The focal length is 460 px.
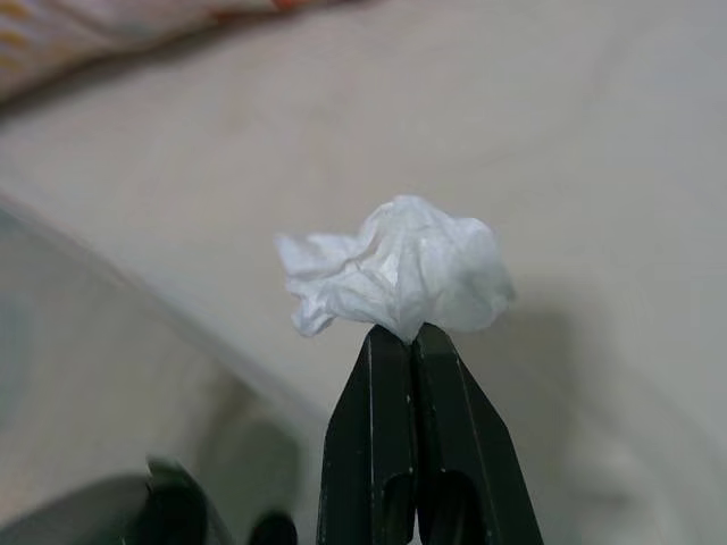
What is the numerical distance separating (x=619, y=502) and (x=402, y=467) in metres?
0.134

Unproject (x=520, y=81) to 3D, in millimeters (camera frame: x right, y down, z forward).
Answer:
(81, -97, 239)

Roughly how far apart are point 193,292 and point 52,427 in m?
0.842

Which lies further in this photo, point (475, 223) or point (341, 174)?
point (341, 174)

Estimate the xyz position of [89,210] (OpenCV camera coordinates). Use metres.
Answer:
(-0.185, -0.038, 0.307)

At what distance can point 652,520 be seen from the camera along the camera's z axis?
6.01 inches

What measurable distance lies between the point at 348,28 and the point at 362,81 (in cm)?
4.9

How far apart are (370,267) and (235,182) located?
0.186m

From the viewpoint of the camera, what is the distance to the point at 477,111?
0.239 metres

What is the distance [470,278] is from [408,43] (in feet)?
0.703

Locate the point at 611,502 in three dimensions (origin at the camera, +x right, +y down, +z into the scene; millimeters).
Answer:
(85, 81, 157)

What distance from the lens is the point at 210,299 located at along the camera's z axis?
0.250 metres

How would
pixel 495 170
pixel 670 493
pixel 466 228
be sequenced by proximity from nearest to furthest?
pixel 466 228 → pixel 670 493 → pixel 495 170

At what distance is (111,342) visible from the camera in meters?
0.837

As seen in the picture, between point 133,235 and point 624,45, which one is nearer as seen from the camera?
point 624,45

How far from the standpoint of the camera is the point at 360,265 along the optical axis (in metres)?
0.110

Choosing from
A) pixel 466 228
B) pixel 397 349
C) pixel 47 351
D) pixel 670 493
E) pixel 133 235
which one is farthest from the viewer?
pixel 47 351

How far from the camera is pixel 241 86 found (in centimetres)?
30.1

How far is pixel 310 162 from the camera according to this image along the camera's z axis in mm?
259

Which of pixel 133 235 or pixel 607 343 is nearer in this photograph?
pixel 607 343

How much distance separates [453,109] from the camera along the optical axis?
0.244 meters

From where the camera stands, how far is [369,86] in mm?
269

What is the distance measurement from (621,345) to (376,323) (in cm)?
12.2
